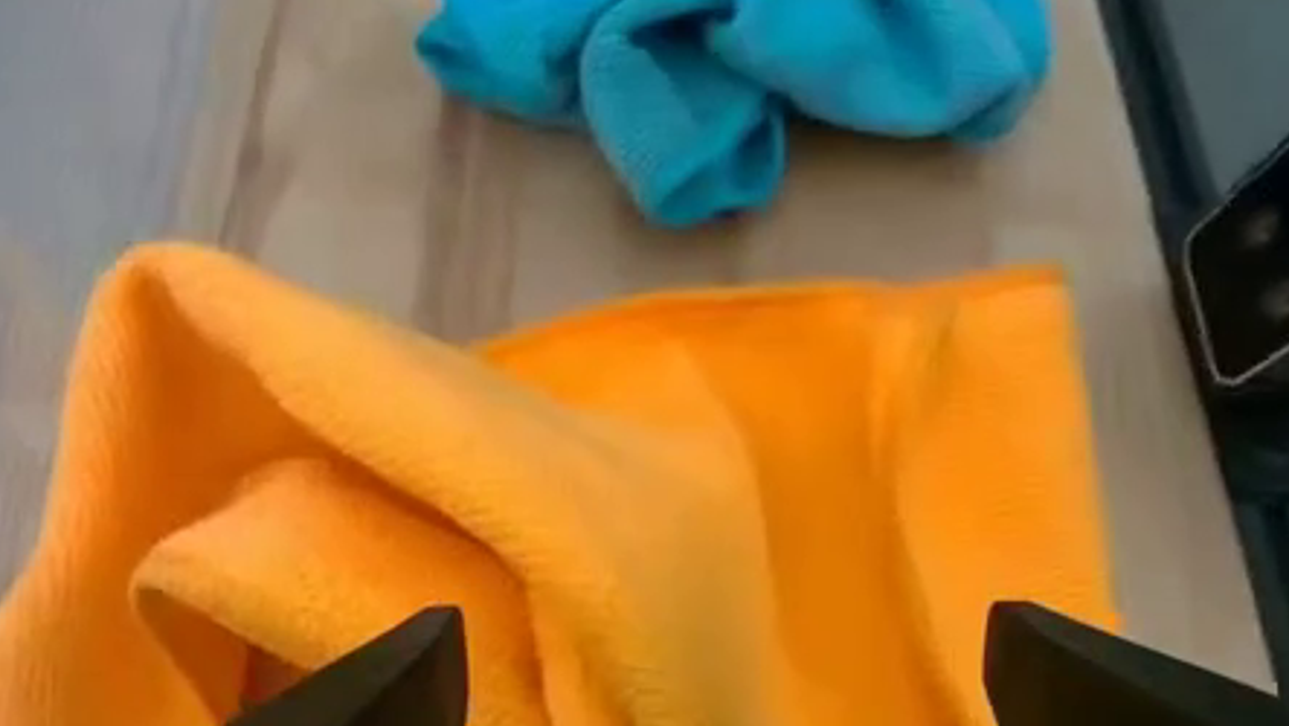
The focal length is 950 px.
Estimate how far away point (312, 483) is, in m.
0.146
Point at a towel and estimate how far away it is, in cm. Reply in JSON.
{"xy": [663, 53], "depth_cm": 21.6}
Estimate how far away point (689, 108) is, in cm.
21.7
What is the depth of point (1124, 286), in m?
0.241
